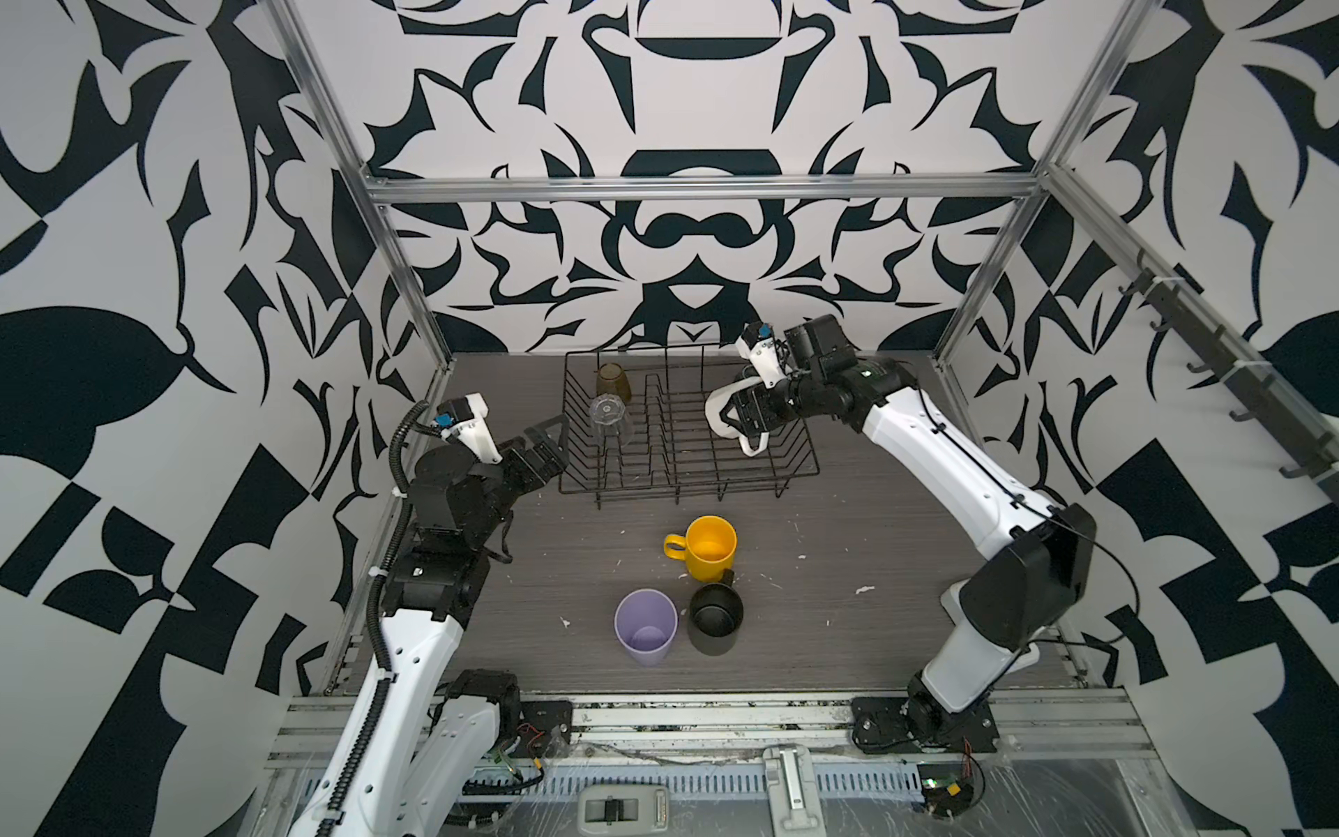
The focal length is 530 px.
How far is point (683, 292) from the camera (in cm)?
115.9
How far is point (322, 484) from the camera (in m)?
0.87
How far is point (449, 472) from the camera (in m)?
0.53
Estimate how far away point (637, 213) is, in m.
1.02
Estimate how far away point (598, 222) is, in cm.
102.7
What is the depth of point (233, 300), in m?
0.68
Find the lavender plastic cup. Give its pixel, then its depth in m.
(646, 619), 0.735 m
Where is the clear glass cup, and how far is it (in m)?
(609, 412), 0.985 m
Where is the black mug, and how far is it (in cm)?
(716, 612), 85.4 cm
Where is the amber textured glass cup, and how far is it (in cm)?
(611, 380), 105.8 cm
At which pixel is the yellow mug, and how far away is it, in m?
(708, 546), 0.918 m
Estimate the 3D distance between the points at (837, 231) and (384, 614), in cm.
97.9
